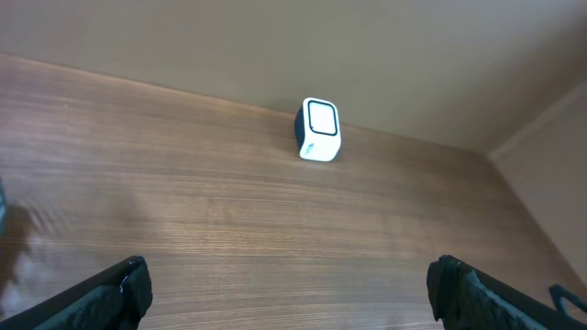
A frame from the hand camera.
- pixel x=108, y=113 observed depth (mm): 548
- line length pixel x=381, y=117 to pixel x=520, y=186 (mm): 509
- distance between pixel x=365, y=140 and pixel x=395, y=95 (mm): 137
